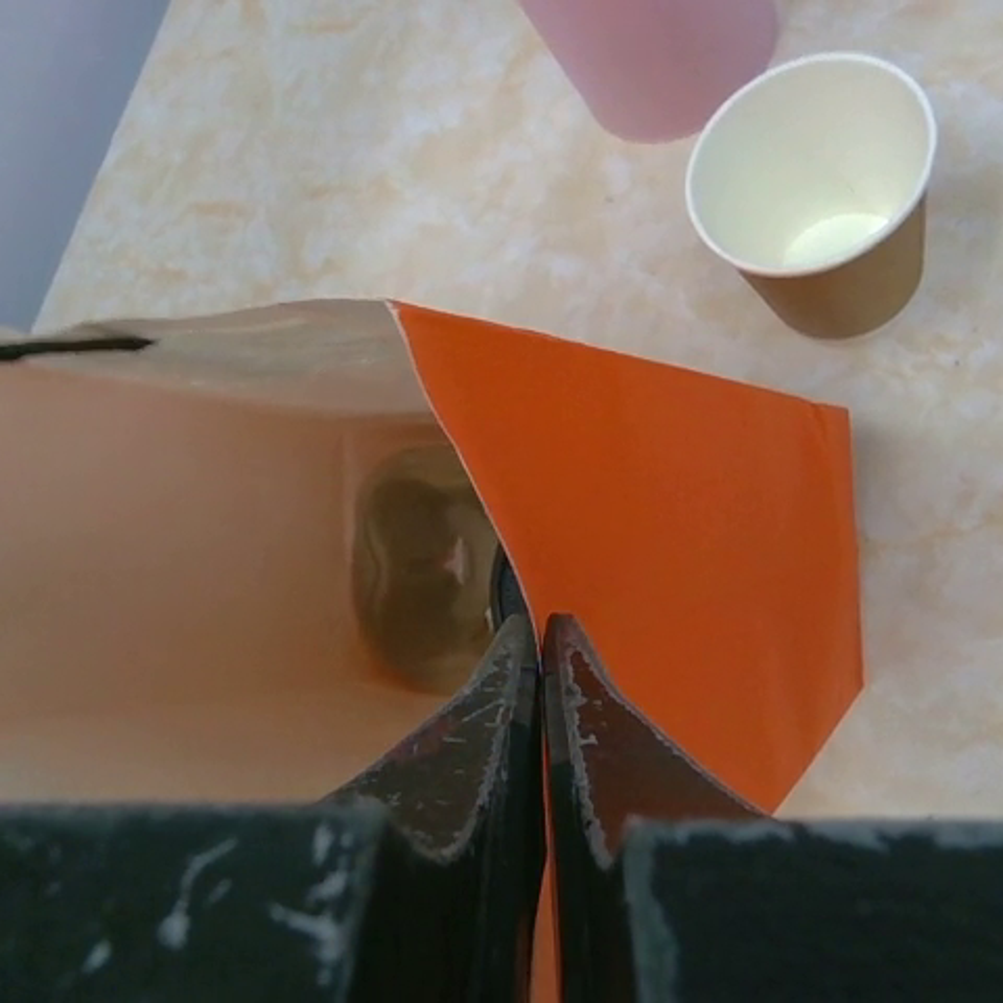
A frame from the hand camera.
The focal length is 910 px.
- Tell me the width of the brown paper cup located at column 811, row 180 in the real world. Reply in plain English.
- Best guess: 8.9 cm.
